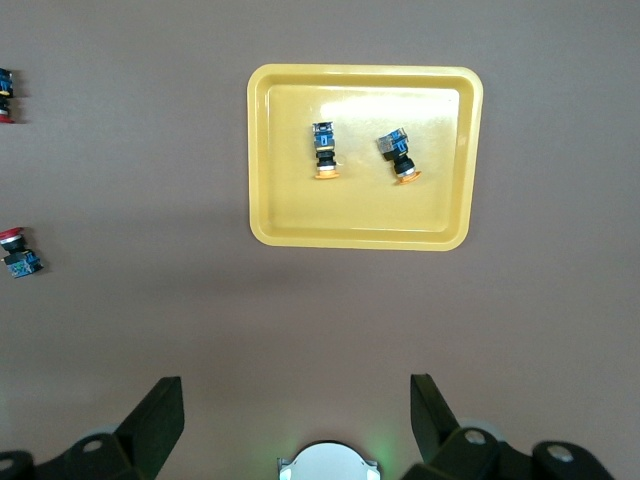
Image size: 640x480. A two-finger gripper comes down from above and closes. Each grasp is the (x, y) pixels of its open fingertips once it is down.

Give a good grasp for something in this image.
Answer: [[380, 165], [414, 150]]

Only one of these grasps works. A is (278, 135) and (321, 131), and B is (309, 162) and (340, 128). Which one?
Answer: B

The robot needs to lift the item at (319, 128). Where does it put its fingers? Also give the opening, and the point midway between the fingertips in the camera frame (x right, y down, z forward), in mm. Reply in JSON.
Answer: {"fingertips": [[309, 153], [342, 148]], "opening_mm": 49, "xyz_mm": [6, -136, 580]}

